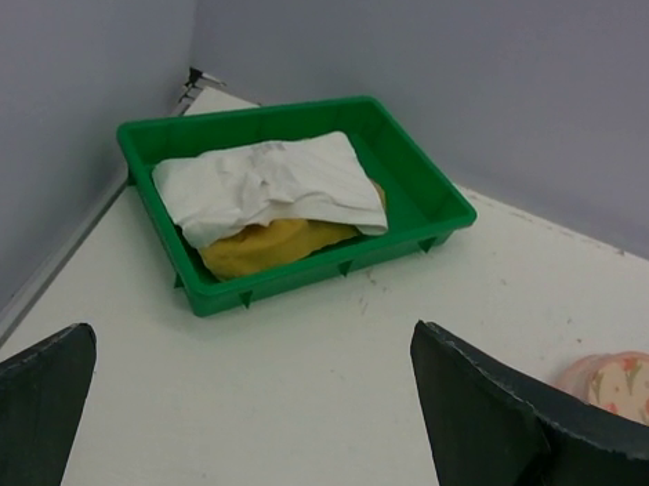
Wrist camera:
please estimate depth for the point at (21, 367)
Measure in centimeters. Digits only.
10.3

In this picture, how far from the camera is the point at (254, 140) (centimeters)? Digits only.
69.9

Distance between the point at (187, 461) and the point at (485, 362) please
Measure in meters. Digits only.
0.381

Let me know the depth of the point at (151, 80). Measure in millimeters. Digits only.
683

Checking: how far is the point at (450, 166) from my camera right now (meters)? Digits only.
0.832

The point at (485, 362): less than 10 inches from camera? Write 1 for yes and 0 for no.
1

